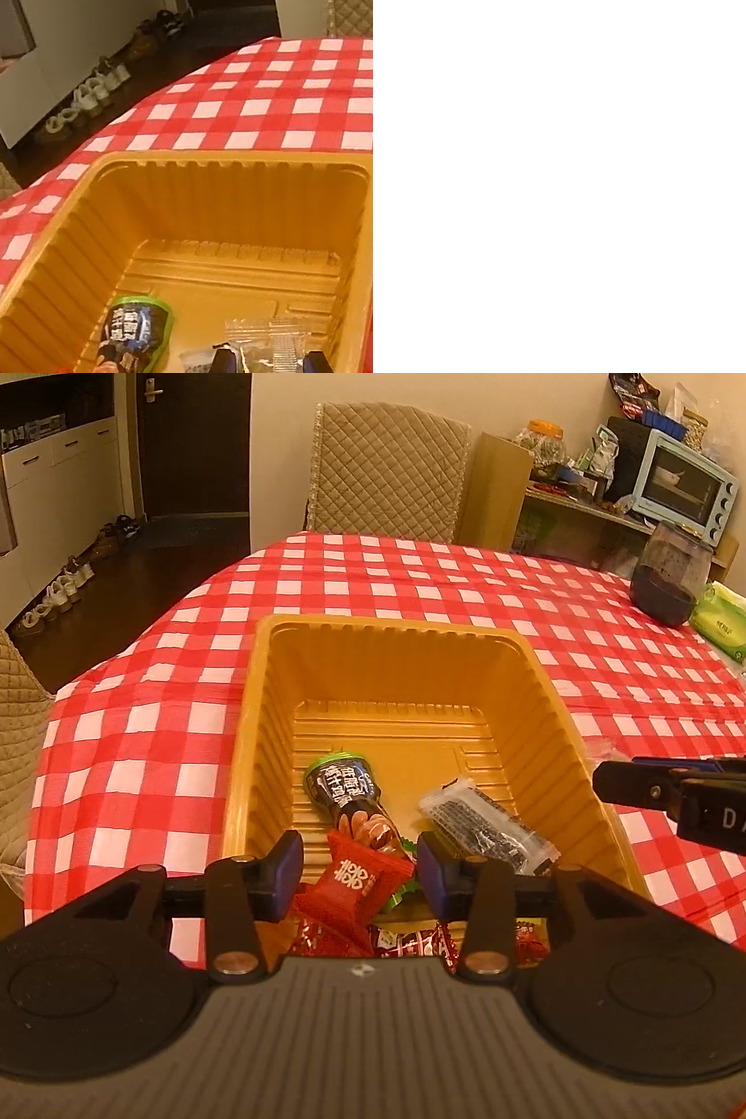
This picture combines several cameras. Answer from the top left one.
> Can you tell how far the dark green snack pack at x=131, y=336 is from the camera in centimeters? Format: JSON
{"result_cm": 30.0}
> Work out how far the dark green snack pack at x=131, y=336 is from the gold plastic tray at x=58, y=236. (Unit: centimeters) Format: JSON
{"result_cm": 8.4}
> Estimate how far from the lens the gold plastic tray at x=58, y=236 is. (Unit: centimeters) Format: JSON
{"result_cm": 32.8}
> With the point at x=354, y=342 as zero, what's the depth of the point at x=152, y=135 in centimeters? Format: JSON
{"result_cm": 32.9}
> How far does the camera sit from the point at x=188, y=19 in centimeters? Format: JSON
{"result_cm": 320.7}
> From the camera, how far is the point at x=25, y=65 in centimeters? Format: JSON
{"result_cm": 219.6}
> Looking at this photo, what's the depth of the point at x=5, y=316 in centimeters? Format: JSON
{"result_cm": 28.1}
